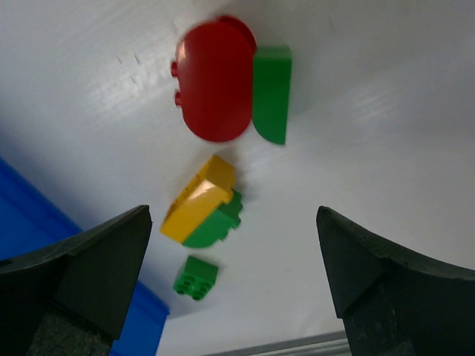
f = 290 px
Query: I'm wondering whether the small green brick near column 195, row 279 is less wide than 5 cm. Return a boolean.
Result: True
